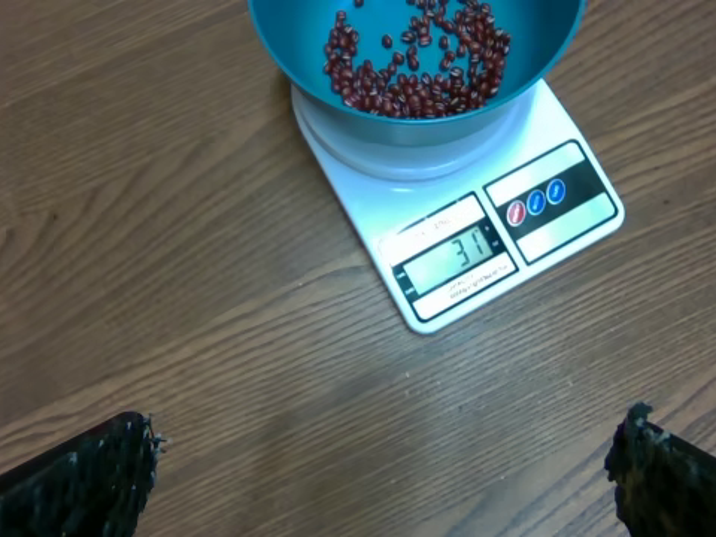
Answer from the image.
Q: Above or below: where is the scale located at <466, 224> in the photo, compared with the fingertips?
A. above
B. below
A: A.
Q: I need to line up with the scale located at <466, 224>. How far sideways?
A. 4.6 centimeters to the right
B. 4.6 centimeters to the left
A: A.
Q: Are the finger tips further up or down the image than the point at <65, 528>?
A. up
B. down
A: A.
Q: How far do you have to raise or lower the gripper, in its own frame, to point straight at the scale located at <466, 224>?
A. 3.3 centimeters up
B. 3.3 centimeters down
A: B.
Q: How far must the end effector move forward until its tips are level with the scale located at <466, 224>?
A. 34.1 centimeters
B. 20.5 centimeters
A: B.
